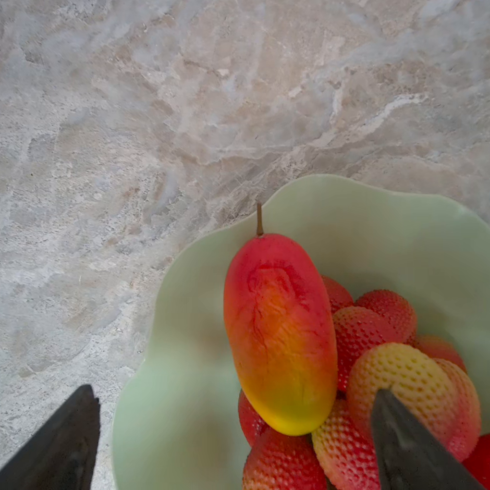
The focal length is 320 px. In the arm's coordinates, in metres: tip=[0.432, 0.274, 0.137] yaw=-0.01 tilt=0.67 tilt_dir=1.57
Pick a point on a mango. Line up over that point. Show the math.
Mango: at (280, 338)
Going straight down, the gripper lands at: (251, 370)
Offset right in the image: about 0.010 m
Offset up in the image: about 0.011 m
Image right, in the arm's axes = (cos(yaw), sin(yaw)) = (cos(-0.01), sin(-0.01)) = (1.000, -0.010)
Image up, in the arm's axes = (-sin(yaw), cos(yaw)) = (0.010, 1.000)
Move = offset right * image right + offset up * image up = 0.010 * (1.000, -0.010) + 0.011 * (0.010, 1.000) = (0.010, 0.011) m
New position = tip + move = (0.432, 0.274) + (0.010, 0.011) = (0.442, 0.285) m
Length of the move = sqrt(0.010^2 + 0.011^2) = 0.015 m
Lined up before the move (within 0.02 m)? 0.015 < 0.02, so yes
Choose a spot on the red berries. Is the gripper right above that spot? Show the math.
Red berries: at (402, 377)
Going straight down, the gripper lands at: (251, 370)
Offset right in the image: about 0.055 m
Offset up in the image: about 0.000 m
Image right, in the arm's axes = (cos(yaw), sin(yaw)) = (cos(-0.01), sin(-0.01)) = (1.000, -0.010)
Image up, in the arm's axes = (-sin(yaw), cos(yaw)) = (0.010, 1.000)
Move = offset right * image right + offset up * image up = 0.055 * (1.000, -0.010) + 0.000 * (0.010, 1.000) = (0.055, -0.001) m
New position = tip + move = (0.432, 0.274) + (0.055, -0.001) = (0.487, 0.273) m
Length of the move = sqrt(0.055^2 + (-0.001)^2) = 0.055 m
Lined up (within 0.02 m)? 0.055 >= 0.02, so no
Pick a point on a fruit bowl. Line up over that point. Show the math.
Fruit bowl: at (447, 252)
Going straight down, the gripper lands at: (251, 370)
Offset right in the image: about 0.103 m
Offset up in the image: about 0.047 m
Image right, in the arm's axes = (cos(yaw), sin(yaw)) = (cos(-0.01), sin(-0.01)) = (1.000, -0.010)
Image up, in the arm's axes = (-sin(yaw), cos(yaw)) = (0.010, 1.000)
Move = offset right * image right + offset up * image up = 0.103 * (1.000, -0.010) + 0.047 * (0.010, 1.000) = (0.103, 0.046) m
New position = tip + move = (0.432, 0.274) + (0.103, 0.046) = (0.535, 0.320) m
Length of the move = sqrt(0.103^2 + 0.046^2) = 0.113 m
Lined up before the move (within 0.02 m)? 0.113 >= 0.02, so no
